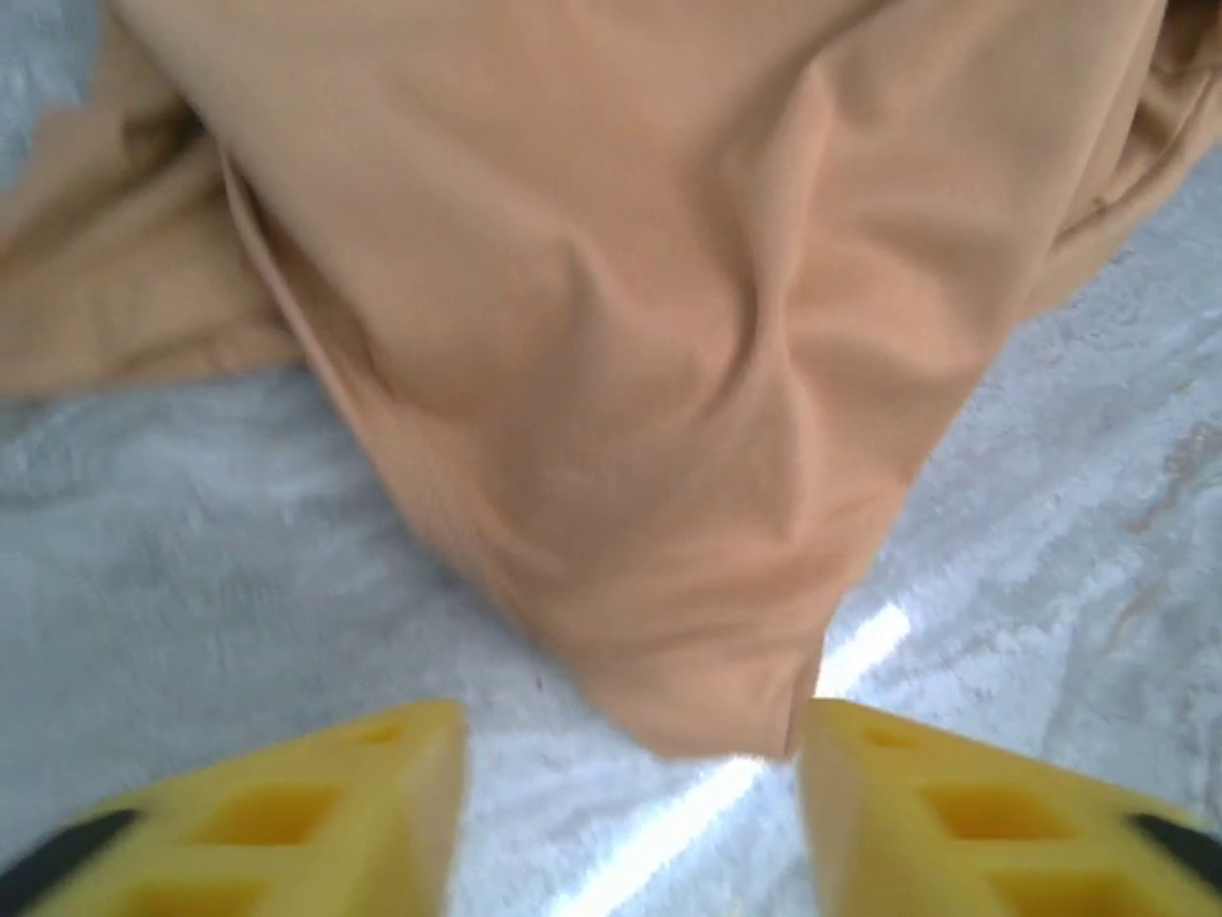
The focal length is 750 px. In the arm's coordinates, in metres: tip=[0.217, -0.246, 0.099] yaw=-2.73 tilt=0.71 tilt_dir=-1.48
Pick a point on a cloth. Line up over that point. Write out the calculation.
Cloth: at (646, 285)
Going straight down, the gripper lands at: (536, 689)
Gap right in the picture ~ 0.012 m
Gap up in the picture ~ 0.078 m
Picture right, in the arm's axes = (cos(yaw), sin(yaw)) = (cos(-2.73), sin(-2.73)) = (-0.916, -0.400)
Picture up, in the arm's axes = (-sin(yaw), cos(yaw)) = (0.400, -0.916)
Move = gap right * picture right + gap up * picture up = 0.012 * (-0.916, -0.400) + 0.078 * (0.400, -0.916) = (0.020, -0.076) m
Goal = tip + move = (0.217, -0.246) + (0.020, -0.076) = (0.237, -0.322) m
Distance to move = sqrt(0.020**2 + (-0.076)**2) = 0.079 m
Lined up to begin with (within 0.02 m)? 0.079 >= 0.02, so no
